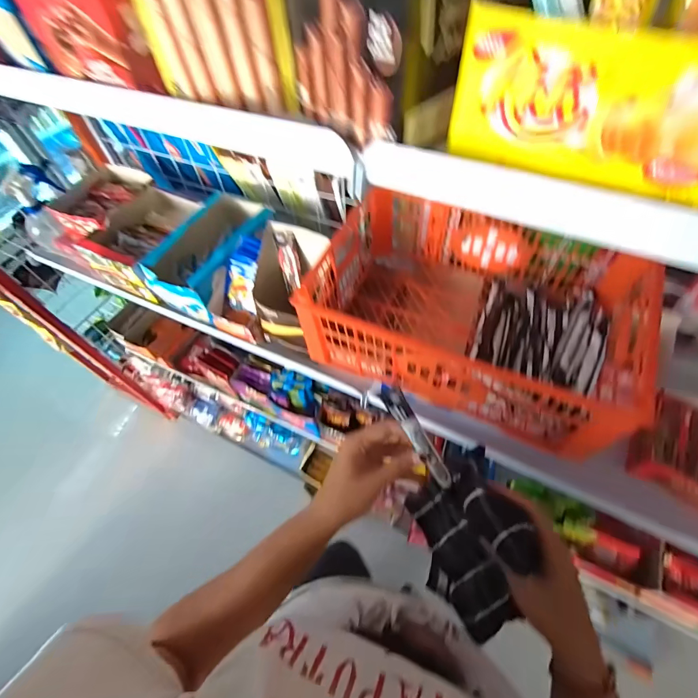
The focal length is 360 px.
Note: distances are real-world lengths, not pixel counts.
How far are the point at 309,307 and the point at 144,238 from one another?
0.464 metres

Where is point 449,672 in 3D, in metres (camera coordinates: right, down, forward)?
(0.099, 0.319, 0.353)

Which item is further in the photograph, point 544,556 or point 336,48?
point 544,556

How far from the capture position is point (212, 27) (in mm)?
257

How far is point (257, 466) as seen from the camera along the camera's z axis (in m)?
1.586

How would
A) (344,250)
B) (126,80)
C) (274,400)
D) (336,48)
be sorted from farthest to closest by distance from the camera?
(274,400) → (344,250) → (126,80) → (336,48)

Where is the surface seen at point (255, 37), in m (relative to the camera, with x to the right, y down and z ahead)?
(-0.068, -0.228, 0.261)

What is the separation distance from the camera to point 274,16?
0.253 meters

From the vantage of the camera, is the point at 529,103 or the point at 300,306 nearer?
the point at 529,103

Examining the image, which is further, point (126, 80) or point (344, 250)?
point (344, 250)

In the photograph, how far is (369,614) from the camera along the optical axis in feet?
1.275

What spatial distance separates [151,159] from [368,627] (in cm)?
99.2

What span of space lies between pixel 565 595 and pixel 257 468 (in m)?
1.439

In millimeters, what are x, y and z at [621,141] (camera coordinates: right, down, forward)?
(146, -111, 191)

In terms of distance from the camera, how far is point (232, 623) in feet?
1.047

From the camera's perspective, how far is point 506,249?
0.558 m

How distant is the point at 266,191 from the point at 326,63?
0.543 meters

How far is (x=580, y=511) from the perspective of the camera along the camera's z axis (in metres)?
0.644

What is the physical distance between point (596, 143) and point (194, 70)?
29.2cm

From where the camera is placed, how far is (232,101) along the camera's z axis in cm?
30.0

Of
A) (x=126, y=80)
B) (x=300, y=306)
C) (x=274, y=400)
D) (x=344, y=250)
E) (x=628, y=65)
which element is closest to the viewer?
(x=628, y=65)

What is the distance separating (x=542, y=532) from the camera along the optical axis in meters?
0.328

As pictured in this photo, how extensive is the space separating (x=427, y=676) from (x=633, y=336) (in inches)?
15.99
